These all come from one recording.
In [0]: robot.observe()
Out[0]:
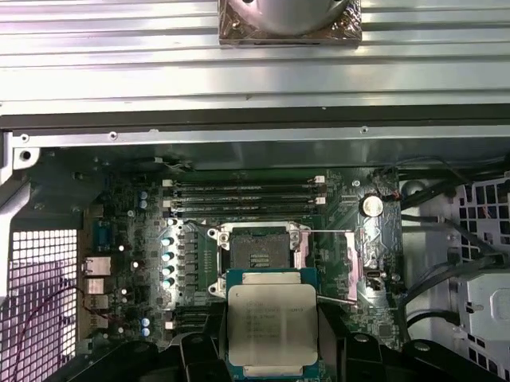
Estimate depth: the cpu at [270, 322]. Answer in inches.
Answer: Roughly 6.0 in.
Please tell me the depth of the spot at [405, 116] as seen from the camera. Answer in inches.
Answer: Roughly 6.8 in.
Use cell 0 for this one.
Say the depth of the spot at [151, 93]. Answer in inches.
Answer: Roughly 14.0 in.
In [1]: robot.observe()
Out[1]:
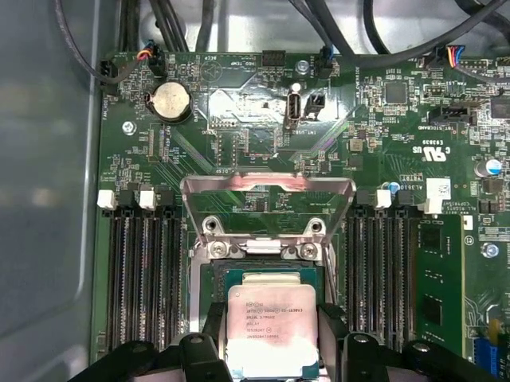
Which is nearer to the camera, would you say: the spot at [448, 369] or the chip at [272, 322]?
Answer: The spot at [448, 369].
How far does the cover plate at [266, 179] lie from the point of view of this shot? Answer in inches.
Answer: Roughly 6.7 in.
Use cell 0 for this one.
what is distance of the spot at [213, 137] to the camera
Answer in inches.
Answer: Roughly 6.8 in.
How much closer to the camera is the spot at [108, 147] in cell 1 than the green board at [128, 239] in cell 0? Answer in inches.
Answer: 5.7 in.
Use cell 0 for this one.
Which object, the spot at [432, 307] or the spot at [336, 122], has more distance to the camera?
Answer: The spot at [432, 307].
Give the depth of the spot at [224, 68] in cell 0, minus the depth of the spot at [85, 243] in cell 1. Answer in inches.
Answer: 7.6 in.
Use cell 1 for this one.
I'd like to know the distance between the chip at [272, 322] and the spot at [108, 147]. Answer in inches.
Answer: Roughly 5.0 in.
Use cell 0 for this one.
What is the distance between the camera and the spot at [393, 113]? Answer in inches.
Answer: Roughly 6.8 in.
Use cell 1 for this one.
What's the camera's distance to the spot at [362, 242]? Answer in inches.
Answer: Roughly 6.5 in.
